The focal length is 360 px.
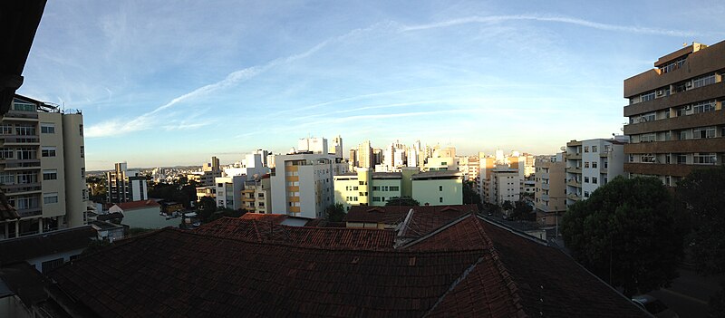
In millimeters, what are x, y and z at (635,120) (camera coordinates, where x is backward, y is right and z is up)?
(-29969, 22442, 3201)

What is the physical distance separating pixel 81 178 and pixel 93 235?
5.07 metres

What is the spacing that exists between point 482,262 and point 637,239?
10.5 metres

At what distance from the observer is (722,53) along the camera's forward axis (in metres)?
20.5

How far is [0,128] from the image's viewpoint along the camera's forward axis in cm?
2188

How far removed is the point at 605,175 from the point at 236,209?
1856 inches

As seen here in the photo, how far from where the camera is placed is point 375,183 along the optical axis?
49.2m

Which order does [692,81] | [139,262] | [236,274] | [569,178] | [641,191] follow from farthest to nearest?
[569,178] > [692,81] > [641,191] > [139,262] > [236,274]

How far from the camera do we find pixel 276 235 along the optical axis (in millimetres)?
15508

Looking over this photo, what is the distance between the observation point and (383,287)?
715 cm

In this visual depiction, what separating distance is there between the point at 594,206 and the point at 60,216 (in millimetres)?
32043

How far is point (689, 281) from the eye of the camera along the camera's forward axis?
20.1 m

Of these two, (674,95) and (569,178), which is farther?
(569,178)

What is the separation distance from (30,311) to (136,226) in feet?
138

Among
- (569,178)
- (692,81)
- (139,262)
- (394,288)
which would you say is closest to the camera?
(394,288)

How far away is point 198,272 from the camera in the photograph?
29.5ft

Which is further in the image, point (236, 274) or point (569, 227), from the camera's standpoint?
point (569, 227)

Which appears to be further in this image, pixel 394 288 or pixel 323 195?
pixel 323 195

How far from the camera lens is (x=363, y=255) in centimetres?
829

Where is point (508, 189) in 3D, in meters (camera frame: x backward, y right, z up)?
(-71.94, 28.86, -6.07)

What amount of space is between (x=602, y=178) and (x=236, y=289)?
118 ft

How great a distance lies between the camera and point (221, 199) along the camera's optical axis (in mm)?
58000

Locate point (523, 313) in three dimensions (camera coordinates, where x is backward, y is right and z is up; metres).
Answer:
(-5.13, 2.26, -2.17)
